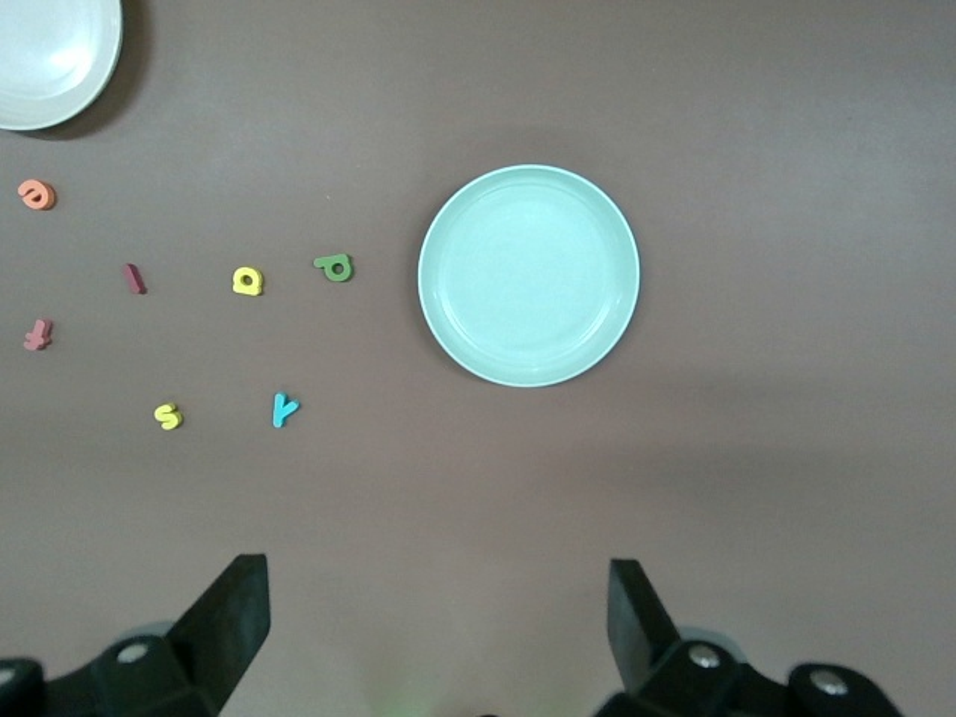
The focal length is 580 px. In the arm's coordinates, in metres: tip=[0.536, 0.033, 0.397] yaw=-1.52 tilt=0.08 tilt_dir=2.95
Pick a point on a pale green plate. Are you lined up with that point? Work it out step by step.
Pale green plate: at (529, 277)
Where the gripper would land: (474, 344)
Error right in the picture ≈ 0.052 m
Error up in the picture ≈ 0.062 m
Picture right, in the arm's axes = (cos(yaw), sin(yaw)) = (cos(-1.52), sin(-1.52)) = (0.051, -0.999)
Picture up, in the arm's axes = (-sin(yaw), cos(yaw)) = (0.999, 0.051)
Move = error right × picture right + error up × picture up = 0.052 × (0.051, -0.999) + 0.062 × (0.999, 0.051) = (0.065, -0.049) m
New position = tip + move = (0.536, 0.033) + (0.065, -0.049) = (0.601, -0.016) m
Length of the move = √(0.065² + (-0.049)²) = 0.081 m
Lined up (within 0.02 m)? 0.081 ≥ 0.02, so no
